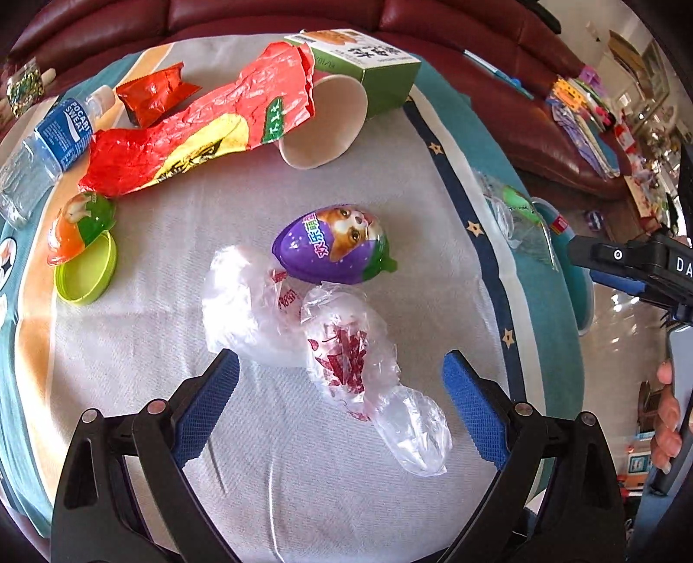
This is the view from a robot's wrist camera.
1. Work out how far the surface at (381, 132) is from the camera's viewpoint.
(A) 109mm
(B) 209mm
B
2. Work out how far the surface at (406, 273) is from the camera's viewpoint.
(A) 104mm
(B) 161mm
B
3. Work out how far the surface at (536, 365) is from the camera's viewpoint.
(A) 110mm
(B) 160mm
B
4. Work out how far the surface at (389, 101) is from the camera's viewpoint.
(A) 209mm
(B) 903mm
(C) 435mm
A
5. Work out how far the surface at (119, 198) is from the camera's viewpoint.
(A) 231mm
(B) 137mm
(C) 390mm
B
